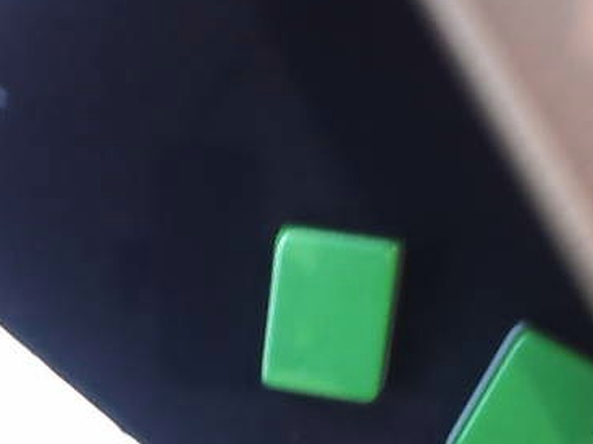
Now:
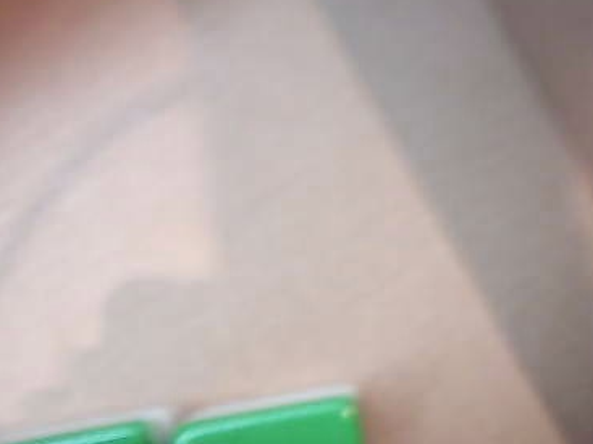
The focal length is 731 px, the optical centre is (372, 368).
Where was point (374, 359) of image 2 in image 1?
out of view
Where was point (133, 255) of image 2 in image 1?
out of view
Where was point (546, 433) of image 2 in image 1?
out of view
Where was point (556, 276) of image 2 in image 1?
out of view
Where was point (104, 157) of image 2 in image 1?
out of view
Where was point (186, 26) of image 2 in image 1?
out of view
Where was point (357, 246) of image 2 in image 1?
out of view
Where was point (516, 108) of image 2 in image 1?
out of view
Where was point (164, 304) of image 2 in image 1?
out of view
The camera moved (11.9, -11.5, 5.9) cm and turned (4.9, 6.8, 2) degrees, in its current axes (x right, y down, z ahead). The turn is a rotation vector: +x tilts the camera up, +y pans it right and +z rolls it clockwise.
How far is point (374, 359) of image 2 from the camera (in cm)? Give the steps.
Same point in image 1: out of view, so can't triangulate
Depth by eye ≈ 14.5 cm
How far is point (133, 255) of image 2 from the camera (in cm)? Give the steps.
Same point in image 1: out of view, so can't triangulate
Depth by eye ≈ 14.3 cm
